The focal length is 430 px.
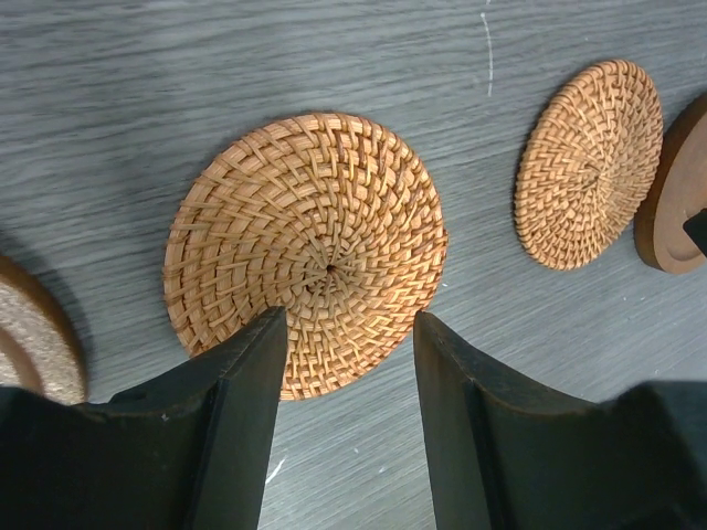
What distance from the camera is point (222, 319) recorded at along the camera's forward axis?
142mm

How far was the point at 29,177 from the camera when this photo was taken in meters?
0.109

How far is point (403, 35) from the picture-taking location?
14.2 cm

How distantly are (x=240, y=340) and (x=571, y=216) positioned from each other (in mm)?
171

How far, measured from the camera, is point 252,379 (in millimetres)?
99

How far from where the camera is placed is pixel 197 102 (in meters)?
0.121

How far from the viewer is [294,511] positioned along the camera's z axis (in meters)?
0.198

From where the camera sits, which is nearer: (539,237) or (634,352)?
(539,237)

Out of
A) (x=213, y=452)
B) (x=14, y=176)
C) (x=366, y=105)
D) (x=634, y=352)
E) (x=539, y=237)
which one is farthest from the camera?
(x=634, y=352)

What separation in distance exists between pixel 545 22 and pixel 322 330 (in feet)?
0.483

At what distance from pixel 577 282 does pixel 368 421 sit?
0.454ft

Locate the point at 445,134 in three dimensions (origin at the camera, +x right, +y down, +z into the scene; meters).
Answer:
(0.035, -0.050, 0.163)

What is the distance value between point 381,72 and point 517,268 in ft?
0.387

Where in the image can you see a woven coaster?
(307, 252)

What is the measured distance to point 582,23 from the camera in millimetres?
176

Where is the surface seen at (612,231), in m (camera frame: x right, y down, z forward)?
(0.137, -0.019, 0.228)

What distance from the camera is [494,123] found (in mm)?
172

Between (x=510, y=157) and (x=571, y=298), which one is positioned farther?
(x=571, y=298)
